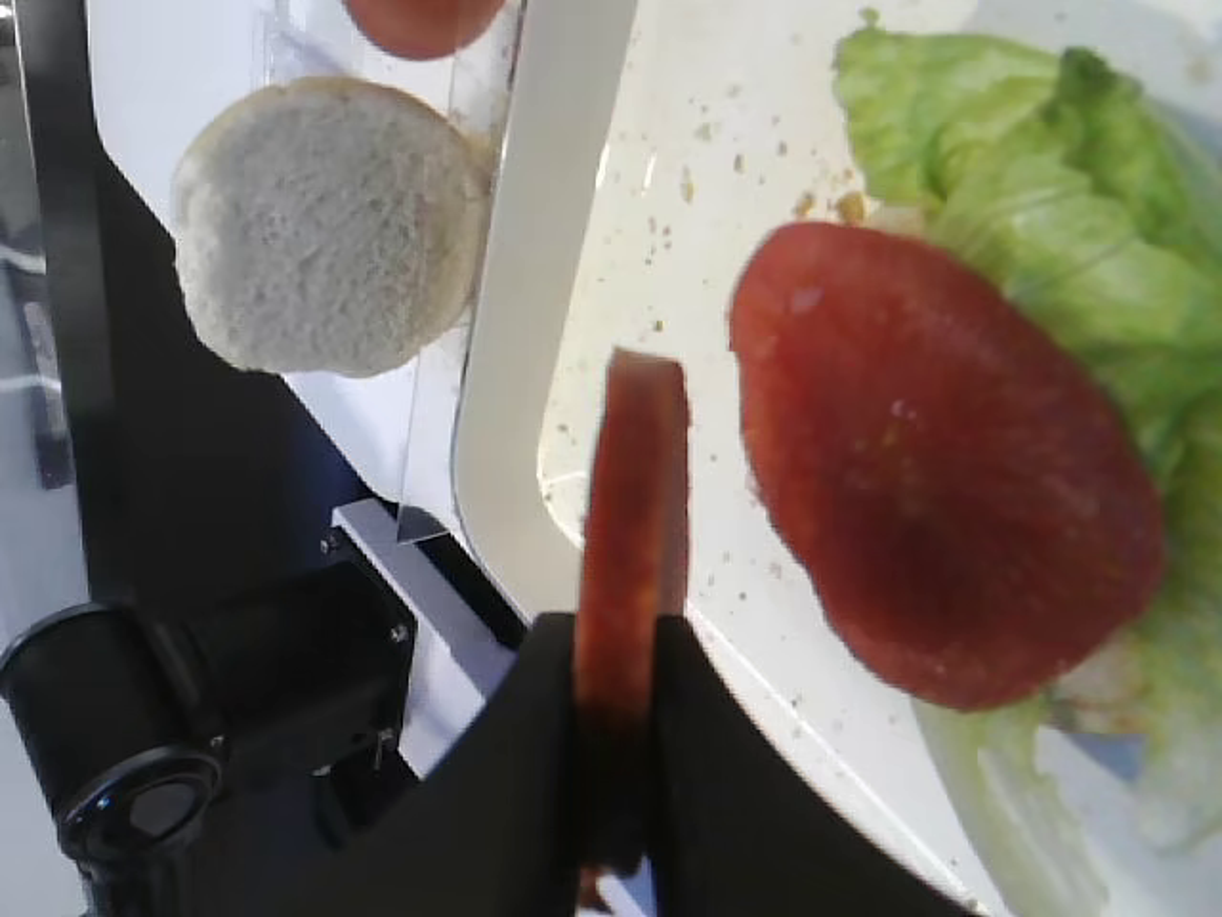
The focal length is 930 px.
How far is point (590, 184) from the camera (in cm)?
23.3
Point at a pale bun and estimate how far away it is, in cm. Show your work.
Location: (329, 224)
Edges: (330, 77), (330, 371)
Span in the image = 371 - 77 = 294 px
Physical span ≈ 8.0 cm
Depth = focal length · physical span / span in the image = 930 · 8.0 / 294 = 25.3 cm
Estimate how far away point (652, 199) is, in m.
0.219
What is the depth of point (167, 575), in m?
0.824
